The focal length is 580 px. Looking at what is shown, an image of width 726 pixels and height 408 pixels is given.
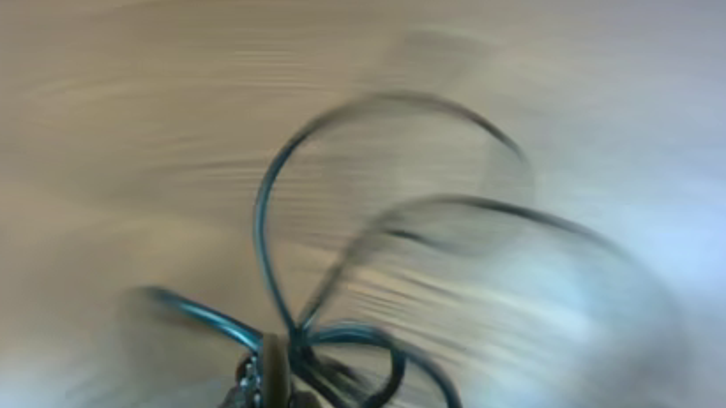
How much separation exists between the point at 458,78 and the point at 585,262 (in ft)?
0.459

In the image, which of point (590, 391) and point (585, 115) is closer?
point (590, 391)

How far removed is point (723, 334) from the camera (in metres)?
0.316

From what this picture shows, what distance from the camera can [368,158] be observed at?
40.6 cm

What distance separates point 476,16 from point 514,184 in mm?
116

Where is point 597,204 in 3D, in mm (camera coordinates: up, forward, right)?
(0, 347, 132)

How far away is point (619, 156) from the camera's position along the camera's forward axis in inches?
13.63

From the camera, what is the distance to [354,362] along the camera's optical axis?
1.273 feet

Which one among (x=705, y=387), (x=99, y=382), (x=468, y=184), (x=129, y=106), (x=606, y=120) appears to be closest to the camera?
(x=705, y=387)

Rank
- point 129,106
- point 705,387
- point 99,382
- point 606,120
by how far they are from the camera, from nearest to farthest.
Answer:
1. point 705,387
2. point 606,120
3. point 99,382
4. point 129,106

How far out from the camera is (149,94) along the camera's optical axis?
1.634 feet

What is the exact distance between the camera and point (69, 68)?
547 mm

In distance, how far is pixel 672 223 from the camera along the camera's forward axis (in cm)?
33.2

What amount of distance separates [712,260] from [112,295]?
0.434 m

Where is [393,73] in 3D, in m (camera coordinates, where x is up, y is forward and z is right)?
(0.092, 0.409, 0.019)

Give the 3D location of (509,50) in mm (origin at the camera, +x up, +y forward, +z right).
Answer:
(98, 379, 91)

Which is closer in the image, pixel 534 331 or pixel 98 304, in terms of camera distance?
pixel 534 331

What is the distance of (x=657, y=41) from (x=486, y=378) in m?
0.218

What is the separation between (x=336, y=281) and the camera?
401 mm

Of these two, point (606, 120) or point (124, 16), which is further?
point (124, 16)

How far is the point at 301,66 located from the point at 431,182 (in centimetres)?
14.0

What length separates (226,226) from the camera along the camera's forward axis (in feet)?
1.456

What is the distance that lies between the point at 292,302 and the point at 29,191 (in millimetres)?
329
